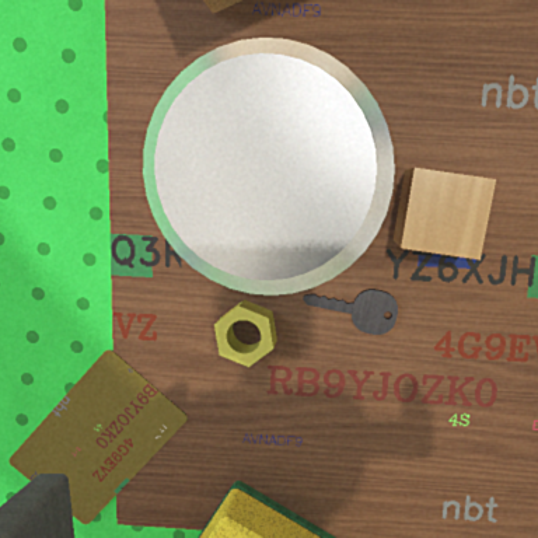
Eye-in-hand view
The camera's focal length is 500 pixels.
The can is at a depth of 0.100 metres.
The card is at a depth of 0.257 metres.
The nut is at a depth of 0.239 metres.
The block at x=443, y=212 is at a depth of 0.201 metres.
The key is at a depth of 0.238 metres.
